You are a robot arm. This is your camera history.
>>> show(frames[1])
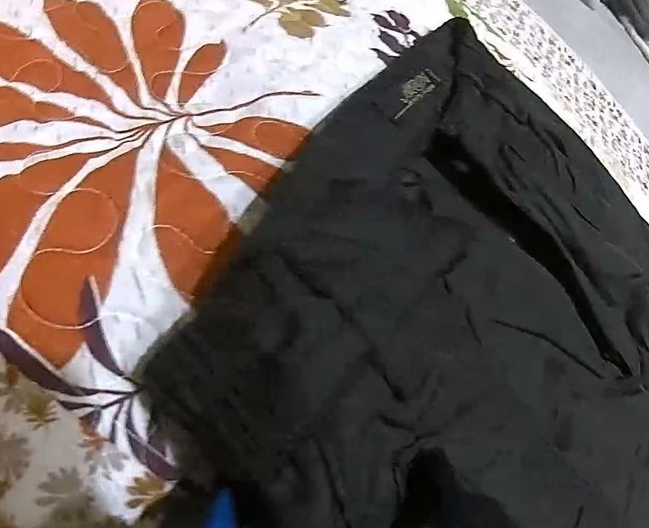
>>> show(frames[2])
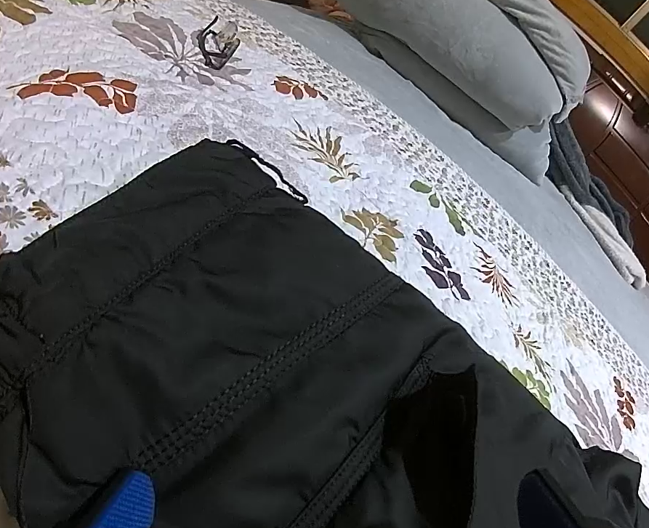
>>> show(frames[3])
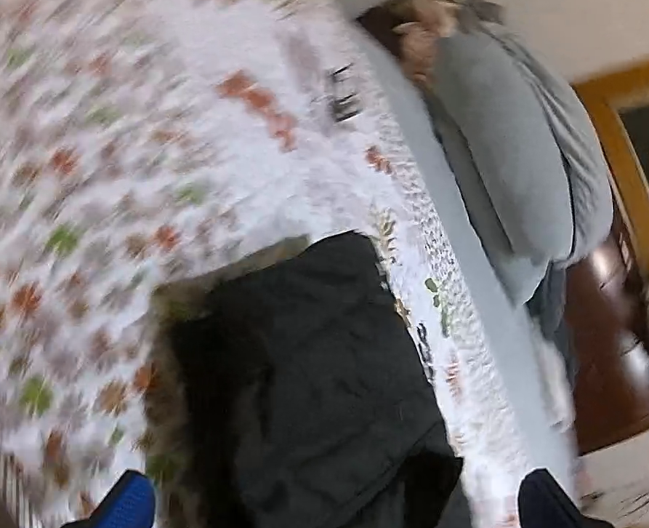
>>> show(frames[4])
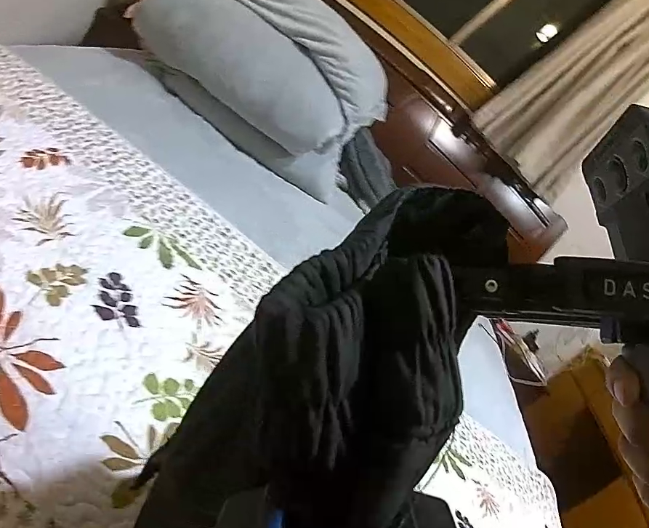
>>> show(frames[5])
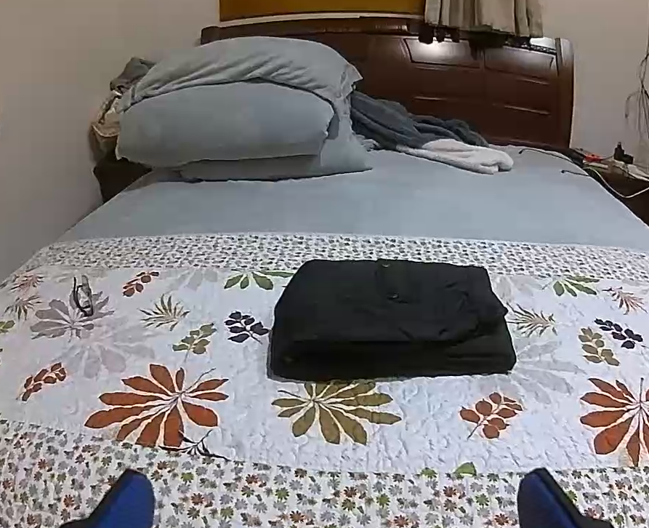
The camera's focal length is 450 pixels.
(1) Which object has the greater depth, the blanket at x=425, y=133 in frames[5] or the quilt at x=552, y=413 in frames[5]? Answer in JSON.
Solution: {"answer": "blanket"}
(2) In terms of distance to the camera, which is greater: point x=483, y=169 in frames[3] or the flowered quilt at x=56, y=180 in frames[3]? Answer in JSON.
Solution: {"answer": "point x=483, y=169 in frames[3]"}
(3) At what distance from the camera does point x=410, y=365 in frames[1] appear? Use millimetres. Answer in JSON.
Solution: {"answer_mm": 124}
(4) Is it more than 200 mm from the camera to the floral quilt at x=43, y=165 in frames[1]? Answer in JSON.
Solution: {"answer": false}
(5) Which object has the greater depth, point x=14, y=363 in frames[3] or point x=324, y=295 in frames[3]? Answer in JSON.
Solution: {"answer": "point x=324, y=295 in frames[3]"}
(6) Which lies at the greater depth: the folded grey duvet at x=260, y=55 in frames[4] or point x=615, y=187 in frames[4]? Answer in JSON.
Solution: {"answer": "folded grey duvet at x=260, y=55 in frames[4]"}
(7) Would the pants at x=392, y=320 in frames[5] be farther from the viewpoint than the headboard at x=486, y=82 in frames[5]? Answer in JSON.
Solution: {"answer": false}
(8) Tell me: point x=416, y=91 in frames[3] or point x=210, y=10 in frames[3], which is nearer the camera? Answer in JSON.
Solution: {"answer": "point x=210, y=10 in frames[3]"}
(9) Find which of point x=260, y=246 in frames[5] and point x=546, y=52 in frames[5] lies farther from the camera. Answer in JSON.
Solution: {"answer": "point x=546, y=52 in frames[5]"}
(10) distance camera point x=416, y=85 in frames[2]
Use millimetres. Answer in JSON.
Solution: {"answer_mm": 1086}
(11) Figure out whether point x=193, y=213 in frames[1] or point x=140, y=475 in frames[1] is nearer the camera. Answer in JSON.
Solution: {"answer": "point x=140, y=475 in frames[1]"}
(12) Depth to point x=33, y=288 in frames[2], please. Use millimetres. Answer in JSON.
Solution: {"answer_mm": 103}
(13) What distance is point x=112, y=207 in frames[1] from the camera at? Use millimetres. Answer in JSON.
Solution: {"answer_mm": 120}
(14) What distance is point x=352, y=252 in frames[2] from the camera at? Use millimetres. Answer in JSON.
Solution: {"answer_mm": 184}
